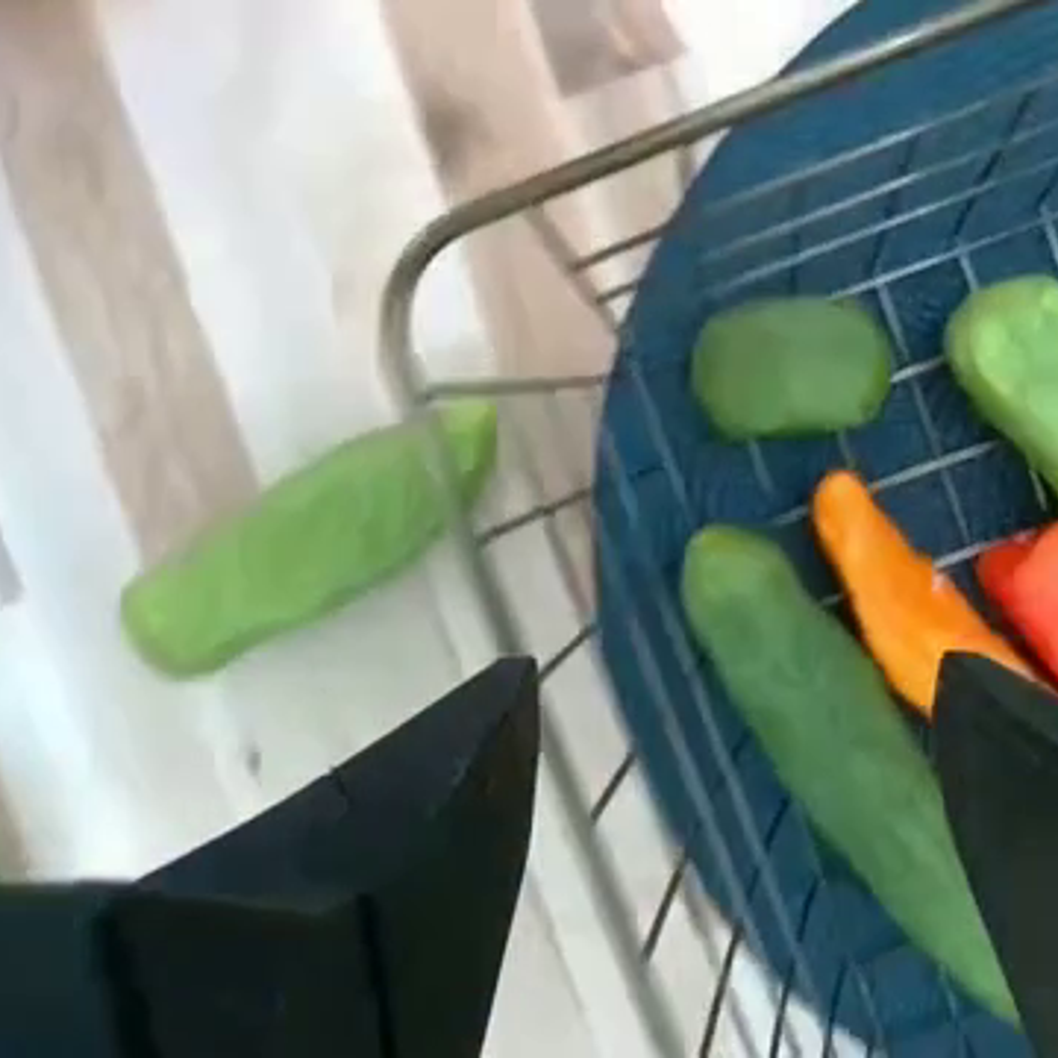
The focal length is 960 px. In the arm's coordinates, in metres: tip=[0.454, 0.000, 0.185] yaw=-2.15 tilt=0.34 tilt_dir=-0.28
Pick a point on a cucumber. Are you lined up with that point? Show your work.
Cucumber: at (797, 674)
Where the gripper would land: (751, 585)
Offset right in the image ≈ 0.013 m
Offset up in the image ≈ -0.024 m
Image right, in the arm's axes = (cos(yaw), sin(yaw)) = (cos(-2.15), sin(-2.15)) = (-0.547, -0.837)
Image up, in the arm's axes = (-sin(yaw), cos(yaw)) = (0.837, -0.547)
Move = offset right * image right + offset up * image up = 0.013 * (-0.547, -0.837) + (-0.024) * (0.837, -0.547) = (-0.027, 0.002) m
New position = tip + move = (0.454, 0.000) + (-0.027, 0.002) = (0.427, 0.002) m
Distance to move = sqrt((-0.027)^2 + 0.002^2) = 0.027 m
Lined up (within 0.02 m)? 0.027 >= 0.02, so no
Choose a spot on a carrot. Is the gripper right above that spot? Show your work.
Carrot: at (915, 615)
Where the gripper would land: (751, 585)
Offset right in the image ≈ 0.046 m
Offset up in the image ≈ -0.010 m
Image right, in the arm's axes = (cos(yaw), sin(yaw)) = (cos(-2.15), sin(-2.15)) = (-0.547, -0.837)
Image up, in the arm's axes = (-sin(yaw), cos(yaw)) = (0.837, -0.547)
Move = offset right * image right + offset up * image up = 0.046 * (-0.547, -0.837) + (-0.010) * (0.837, -0.547) = (-0.034, -0.033) m
New position = tip + move = (0.454, 0.000) + (-0.034, -0.033) = (0.420, -0.033) m
Distance to move = sqrt((-0.034)^2 + (-0.033)^2) = 0.047 m
Lined up (within 0.02 m)? 0.047 >= 0.02, so no
